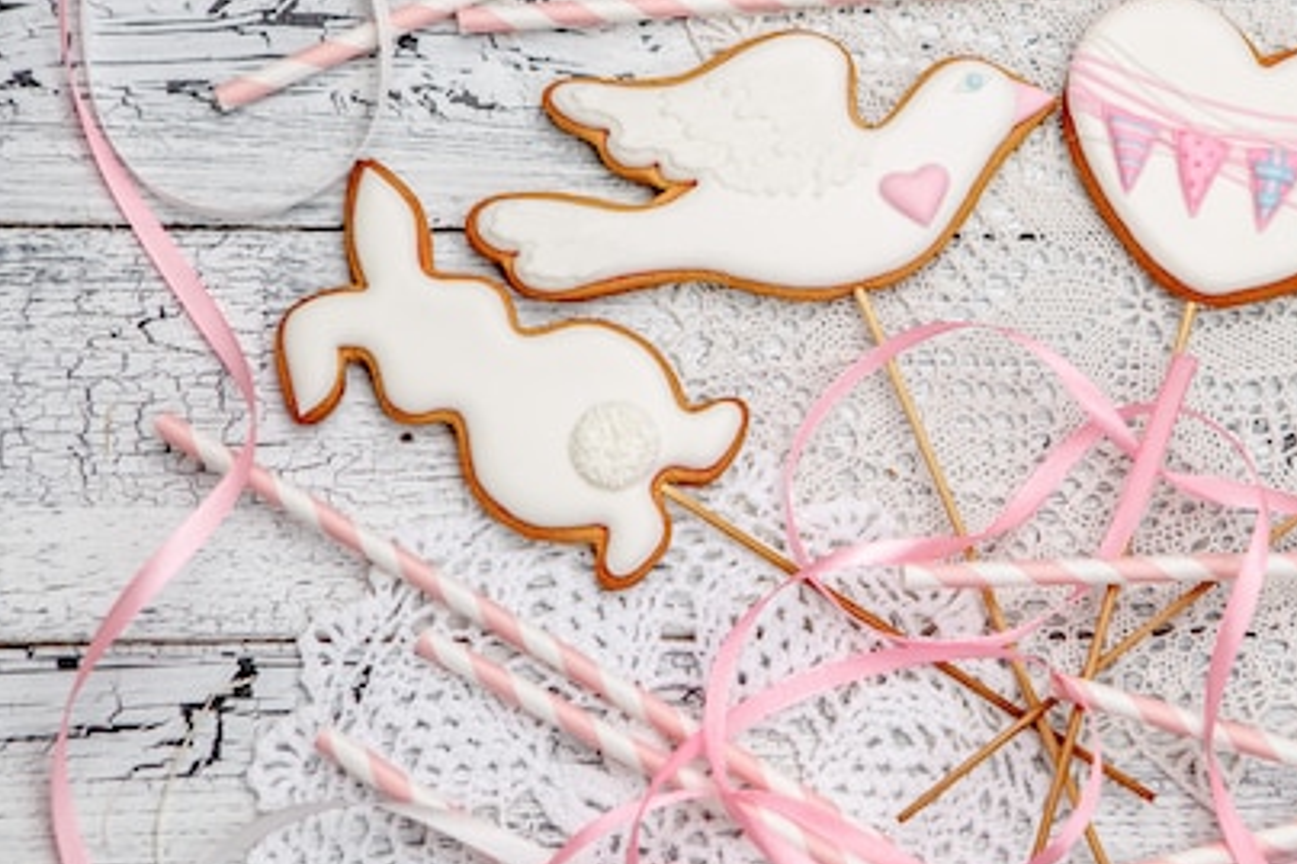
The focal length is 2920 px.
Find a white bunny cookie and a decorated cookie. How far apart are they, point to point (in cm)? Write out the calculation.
White bunny cookie: at (508, 390), depth ≈ 68.5 cm
Decorated cookie: at (765, 175), depth ≈ 69.6 cm
Offset in the image plane ≈ 7.9 cm
Depth offset = 69.6 - 68.5 = 1.1 cm
Distance = √(offset in the image plane² + depth offset²) = √(7.9² + 1.1²) = 8.0 cm
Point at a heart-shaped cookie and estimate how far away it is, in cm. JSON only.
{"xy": [1237, 152], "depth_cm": 70.6}
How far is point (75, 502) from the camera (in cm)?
68.8
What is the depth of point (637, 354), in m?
0.69
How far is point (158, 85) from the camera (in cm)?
70.7
